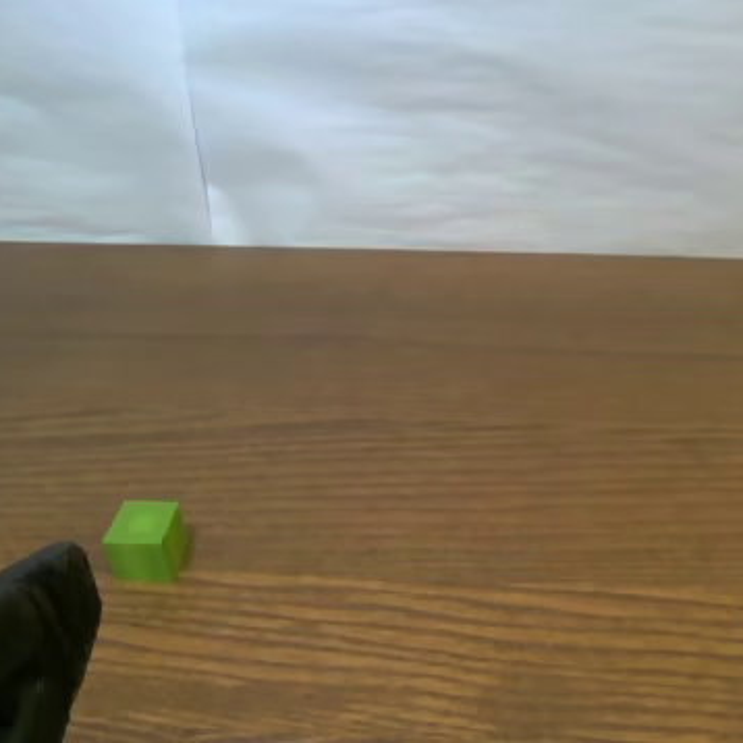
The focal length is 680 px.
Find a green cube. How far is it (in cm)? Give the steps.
Position in the image: (148, 536)
Opposite edges: (104, 538), (187, 544)
Apparent span = √((187 − 104)² + (544 − 538)²) = 83 px
Real span ≈ 3.6 cm
Depth = focal length × real span ÷ apparent span = 680 × 3.6 ÷ 83 = 29.5 cm
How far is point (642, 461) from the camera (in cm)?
38.4
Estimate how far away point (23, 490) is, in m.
0.365
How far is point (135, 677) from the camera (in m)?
0.269
